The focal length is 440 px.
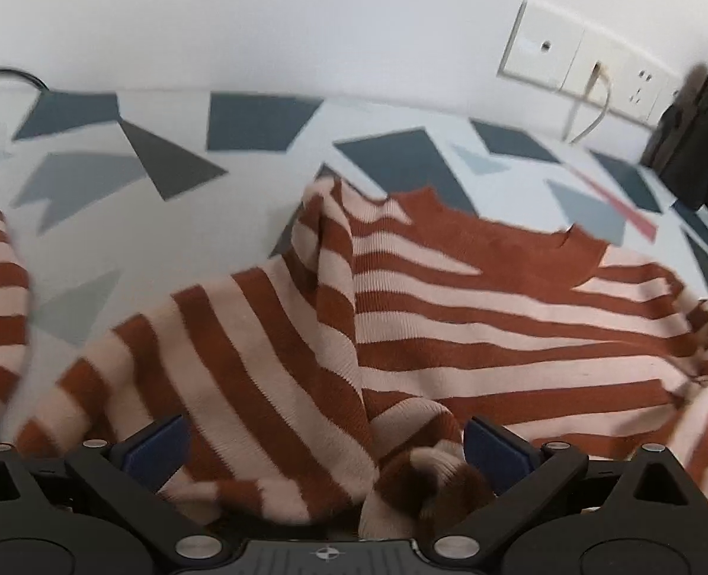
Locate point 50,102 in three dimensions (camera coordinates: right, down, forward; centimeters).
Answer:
(-28.2, -18.2, 31.9)

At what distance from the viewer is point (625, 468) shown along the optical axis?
8.0cm

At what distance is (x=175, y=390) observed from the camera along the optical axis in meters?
0.173

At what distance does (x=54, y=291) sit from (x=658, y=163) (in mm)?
712

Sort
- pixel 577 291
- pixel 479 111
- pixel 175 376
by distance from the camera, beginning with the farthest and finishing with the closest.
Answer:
1. pixel 479 111
2. pixel 577 291
3. pixel 175 376

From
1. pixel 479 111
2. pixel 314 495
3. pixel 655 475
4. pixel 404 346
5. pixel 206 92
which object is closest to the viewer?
pixel 655 475

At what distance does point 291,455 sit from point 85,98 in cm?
37.7

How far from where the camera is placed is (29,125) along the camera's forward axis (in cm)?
29.8

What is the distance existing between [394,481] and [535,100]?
46.3 cm

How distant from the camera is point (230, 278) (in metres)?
0.216

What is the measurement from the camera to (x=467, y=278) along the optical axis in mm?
264

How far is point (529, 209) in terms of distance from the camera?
349mm

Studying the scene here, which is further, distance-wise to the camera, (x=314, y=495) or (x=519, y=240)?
(x=519, y=240)

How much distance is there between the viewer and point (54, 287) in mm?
200

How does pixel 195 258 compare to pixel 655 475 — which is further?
pixel 195 258

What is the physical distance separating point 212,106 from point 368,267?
8.87 inches

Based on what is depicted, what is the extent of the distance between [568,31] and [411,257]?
13.96 inches

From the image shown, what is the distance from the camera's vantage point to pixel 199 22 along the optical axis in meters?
0.323

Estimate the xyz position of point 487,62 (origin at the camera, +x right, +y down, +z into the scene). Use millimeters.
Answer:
(144, -239, 411)

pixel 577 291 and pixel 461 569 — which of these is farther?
pixel 577 291

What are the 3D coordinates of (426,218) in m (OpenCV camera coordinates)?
(0.048, -0.046, 0.289)

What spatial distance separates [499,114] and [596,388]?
0.356 meters

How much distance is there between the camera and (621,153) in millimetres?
515
